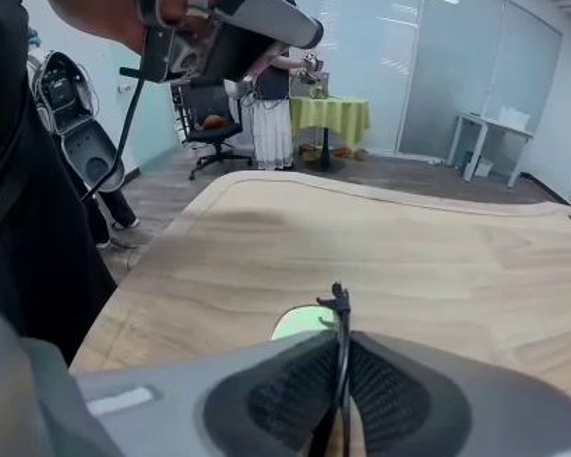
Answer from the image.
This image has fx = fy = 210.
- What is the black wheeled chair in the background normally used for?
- It is normally used for sitting on, usually at a desk.
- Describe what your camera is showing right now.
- A pale wooden tabletop fills much of the view, with the gripper at the bottom edge, part of a person and some handheld equipment on the left, and an office chair, a round table with a yellow-green cloth and glass panels in the background.
- Say whether the spot at (384, 262) sits closer to the lens than the point at pixel (299, 322) does.
- No.
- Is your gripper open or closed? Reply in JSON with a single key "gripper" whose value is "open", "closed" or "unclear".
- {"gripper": "unclear"}
- What is the distance between the camera and the spot at (448, 185), in inches?
- 74.5 inches.
